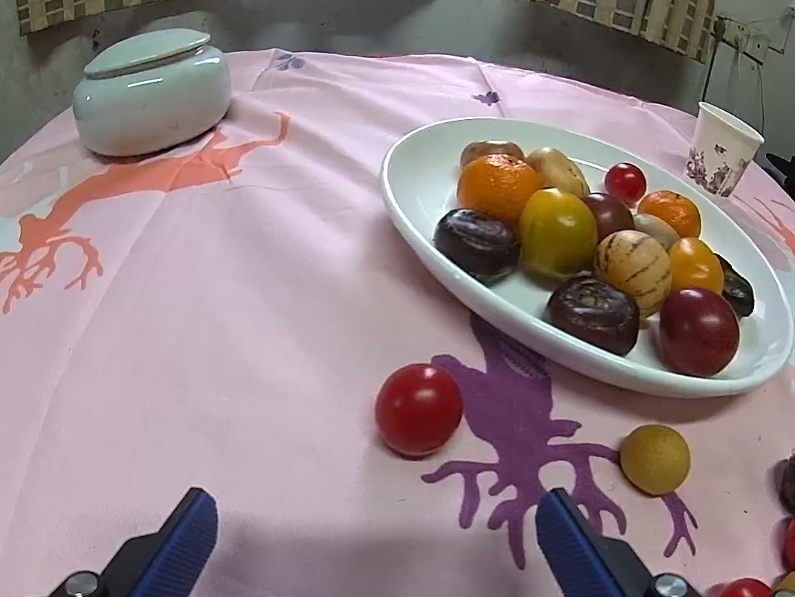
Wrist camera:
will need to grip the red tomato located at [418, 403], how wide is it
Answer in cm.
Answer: 3.0 cm
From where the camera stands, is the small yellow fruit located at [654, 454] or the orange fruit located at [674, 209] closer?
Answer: The small yellow fruit
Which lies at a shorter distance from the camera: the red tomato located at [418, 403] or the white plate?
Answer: The red tomato
